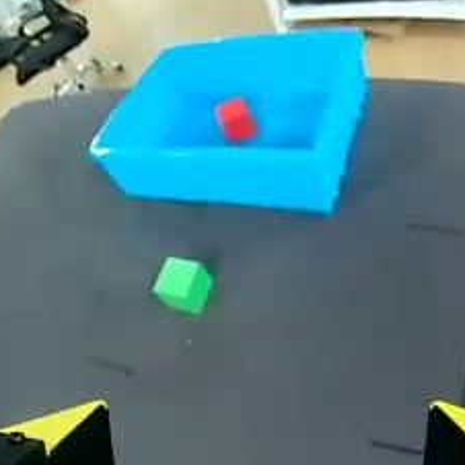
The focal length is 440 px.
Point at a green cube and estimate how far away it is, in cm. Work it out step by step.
Pixel: (186, 284)
Edge pixels: (162, 273), (208, 296)
Size in the image = sqrt((208 - 162)^2 + (296 - 273)^2) = 51 px
Physical size: about 3.9 cm
Depth = focal length * physical size / size in the image = 440 * 3.9 / 51 = 33.6 cm
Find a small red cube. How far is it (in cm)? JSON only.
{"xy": [235, 118], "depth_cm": 39.7}
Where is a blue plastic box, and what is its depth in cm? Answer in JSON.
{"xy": [249, 175], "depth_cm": 33.1}
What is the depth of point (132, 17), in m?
2.578
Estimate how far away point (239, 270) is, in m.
0.344
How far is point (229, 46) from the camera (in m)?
0.406
